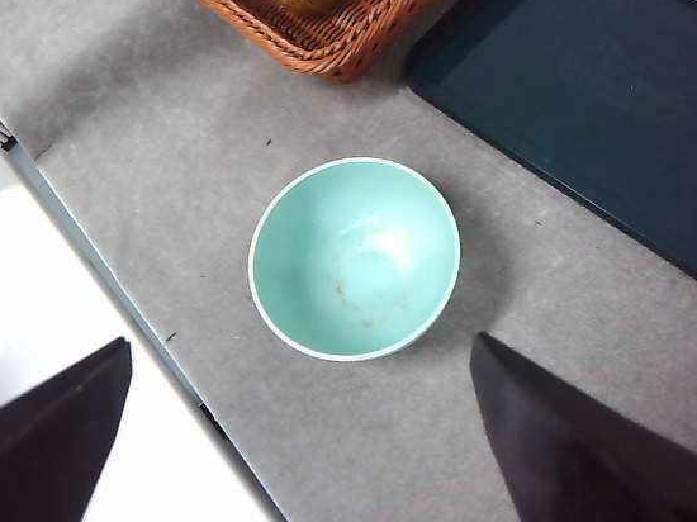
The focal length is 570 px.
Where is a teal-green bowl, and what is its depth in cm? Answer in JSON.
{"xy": [355, 252], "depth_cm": 37.0}
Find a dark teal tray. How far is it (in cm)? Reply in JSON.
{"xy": [563, 60], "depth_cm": 38.2}
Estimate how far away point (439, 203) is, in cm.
31.7
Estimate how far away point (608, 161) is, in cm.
34.6
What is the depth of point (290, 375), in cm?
35.6
